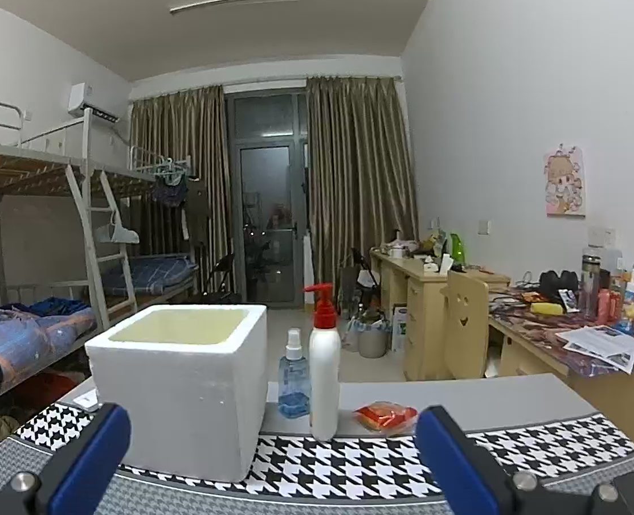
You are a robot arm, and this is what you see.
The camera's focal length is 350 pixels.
Tell me how far into the scene the point at (155, 188) sits, measured from the camera. (Unit: feet)

9.3 feet

i need the depth for the point at (94, 137)
(Unit: feet)

10.3 feet

I need to know which of the point at (539, 250) and the point at (405, 497) is farther from the camera.

the point at (539, 250)

What is the Euclidean distance between the point at (146, 295) and the point at (405, 497) (feet)?

10.0 feet

How far does the camera sit from the point at (428, 299) (feet)?

6.0 feet

Please compute the straight-line distance between the point at (450, 129) and the point at (94, 137). (Unit: feet)

11.6 feet

Depth reading at the point at (450, 129) (feet)?

8.7 feet

